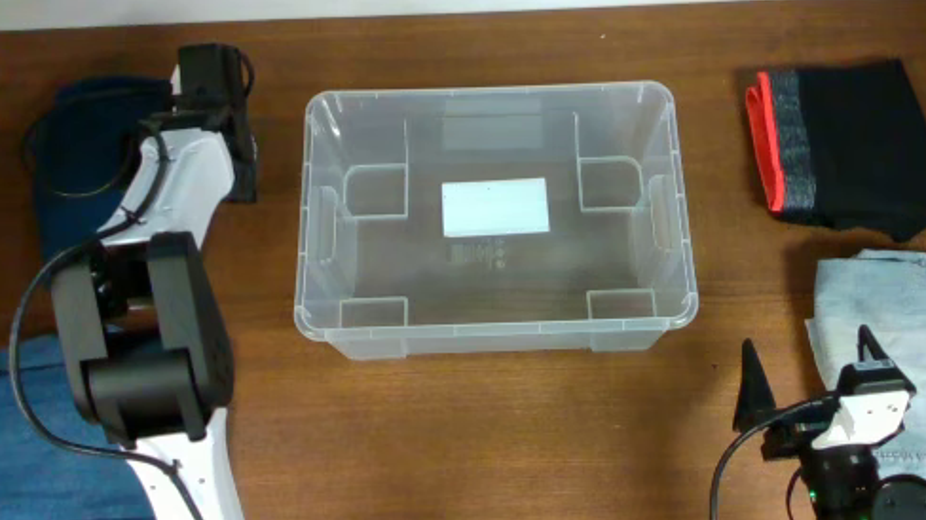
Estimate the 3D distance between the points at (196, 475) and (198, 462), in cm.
1.2
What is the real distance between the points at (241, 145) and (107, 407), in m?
0.275
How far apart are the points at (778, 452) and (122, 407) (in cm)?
51.3
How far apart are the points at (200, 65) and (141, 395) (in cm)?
35.5
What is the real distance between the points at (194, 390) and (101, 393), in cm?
6.0
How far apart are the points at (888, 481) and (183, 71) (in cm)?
68.4
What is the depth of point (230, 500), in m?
0.655
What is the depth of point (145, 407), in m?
0.578
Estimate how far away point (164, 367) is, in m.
0.571
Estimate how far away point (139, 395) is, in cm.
57.3
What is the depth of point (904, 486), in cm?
61.0
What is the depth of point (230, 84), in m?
0.822
